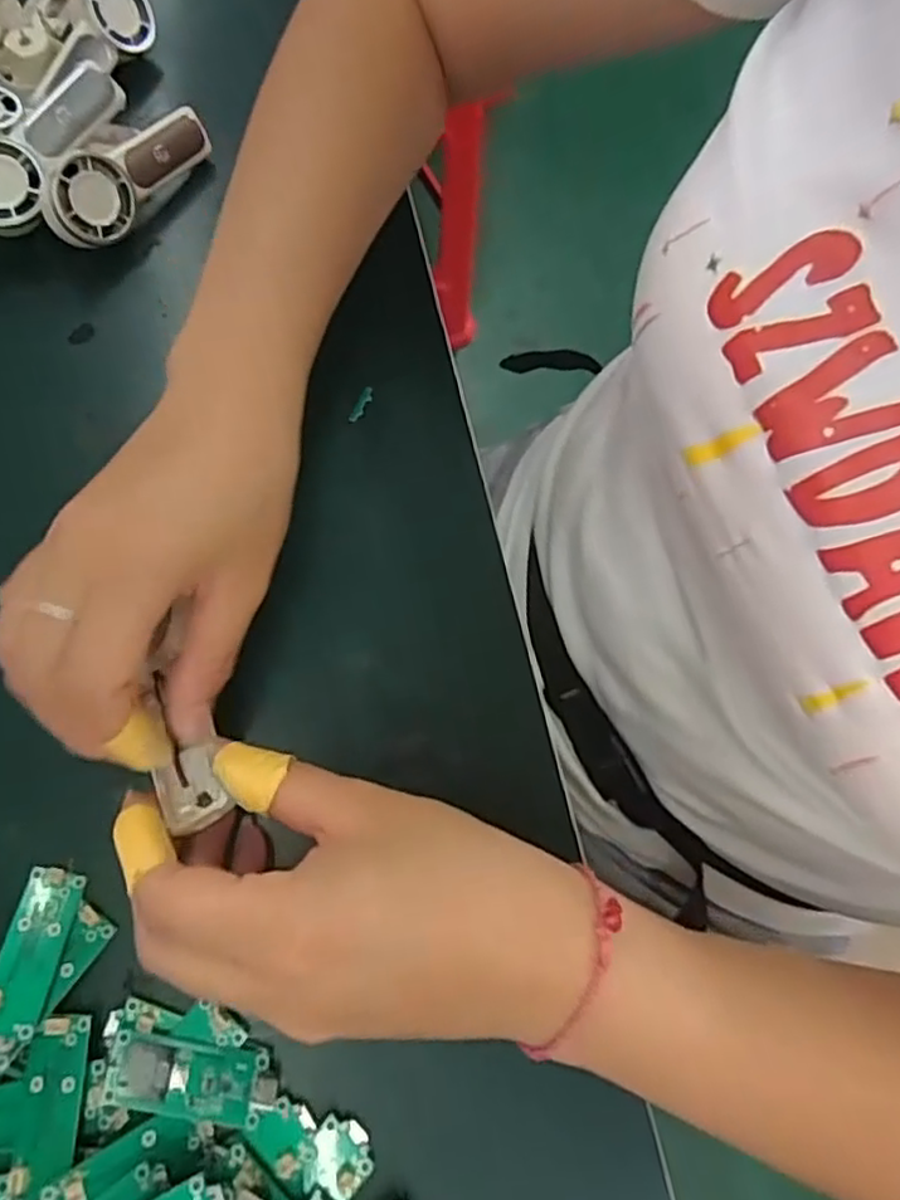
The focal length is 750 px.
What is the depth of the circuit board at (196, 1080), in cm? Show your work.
Opposite edges: (106, 1065), (258, 1093)
Physical size ≈ 4.7 cm
Apparent size = sqrt((258 - 106)^2 + (1093 - 1065)^2) = 155 px
Depth = focal length * physical size / apparent size = 750 * 4.7 / 155 = 22.7 cm
